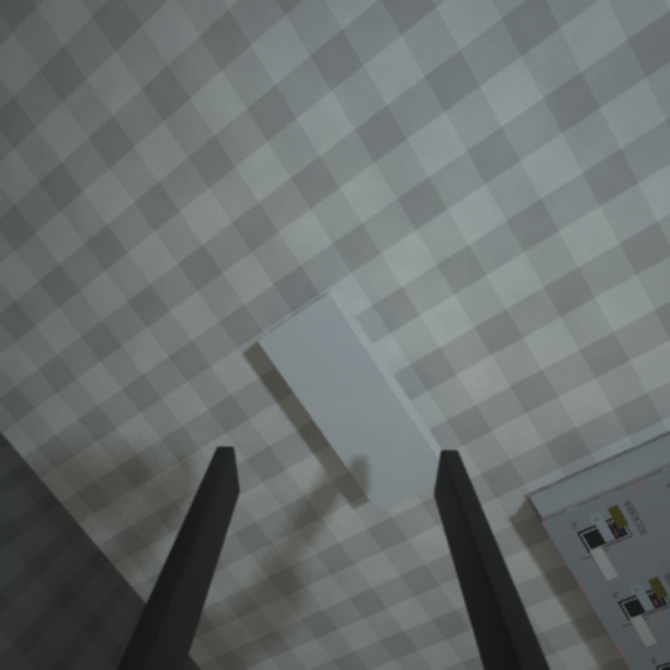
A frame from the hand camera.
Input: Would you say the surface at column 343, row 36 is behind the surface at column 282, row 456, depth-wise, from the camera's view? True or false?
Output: False
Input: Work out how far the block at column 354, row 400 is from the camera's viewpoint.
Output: 19 centimeters
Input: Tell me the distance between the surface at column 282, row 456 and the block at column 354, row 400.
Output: 8 centimeters
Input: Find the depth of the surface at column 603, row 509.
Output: 20 centimeters
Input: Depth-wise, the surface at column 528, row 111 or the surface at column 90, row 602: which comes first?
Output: The surface at column 528, row 111
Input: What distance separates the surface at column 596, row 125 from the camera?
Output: 18 centimeters
